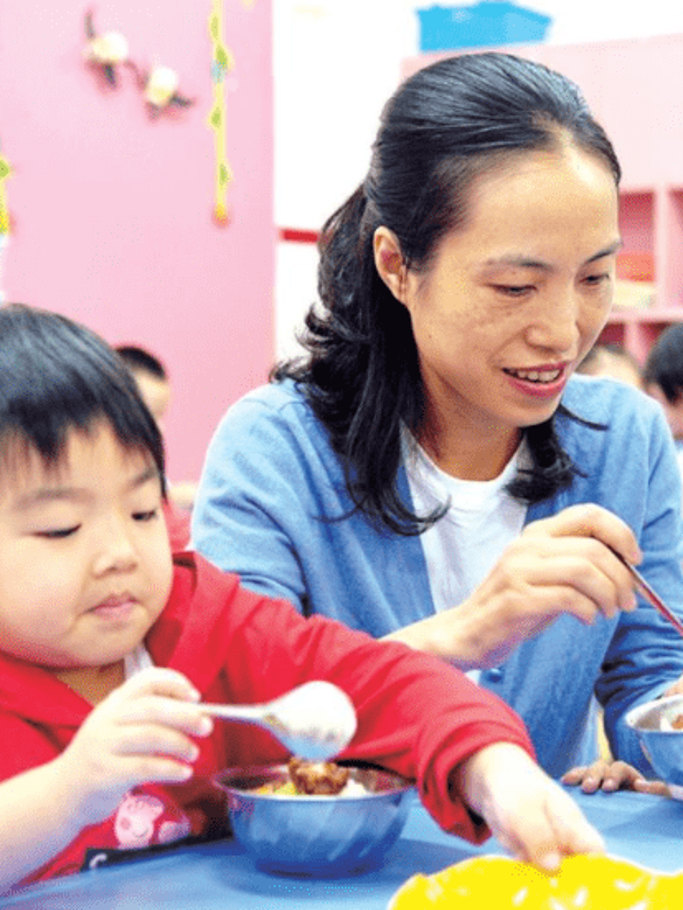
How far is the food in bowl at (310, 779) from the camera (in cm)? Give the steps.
Edge pixels: (254, 789), (366, 789)
Real span ≈ 8.6 cm
Apparent span = 366 − 254 = 112 px
Focal length ≈ 1410 px
Depth = focal length × real span / apparent span = 1410 × 8.6 / 112 = 108.3 cm
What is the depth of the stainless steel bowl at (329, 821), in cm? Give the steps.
Edge pixels: (226, 798), (417, 801)
Real span ≈ 13.5 cm
Apparent span = √((417 − 226)² + (801 − 798)²) = 191 px
Depth = focal length × real span / apparent span = 1410 × 13.5 / 191 = 99.7 cm
